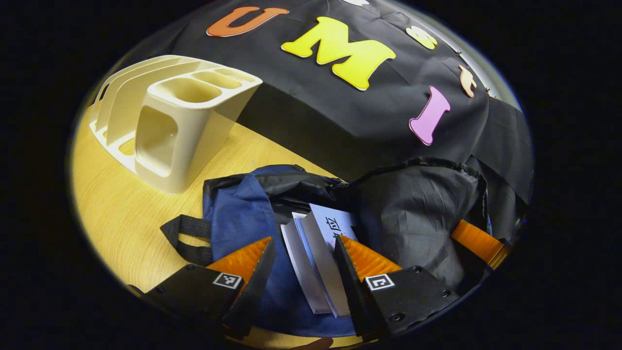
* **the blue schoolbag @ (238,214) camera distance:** 18 centimetres
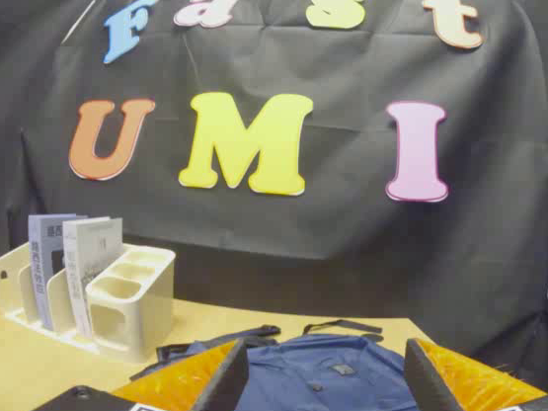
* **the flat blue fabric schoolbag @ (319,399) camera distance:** 33 centimetres
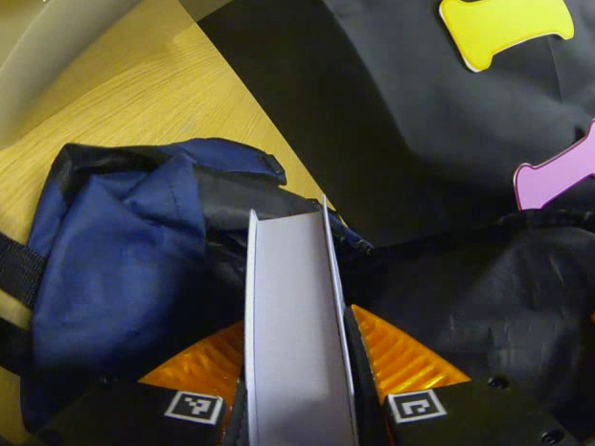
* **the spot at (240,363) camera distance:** 10 centimetres
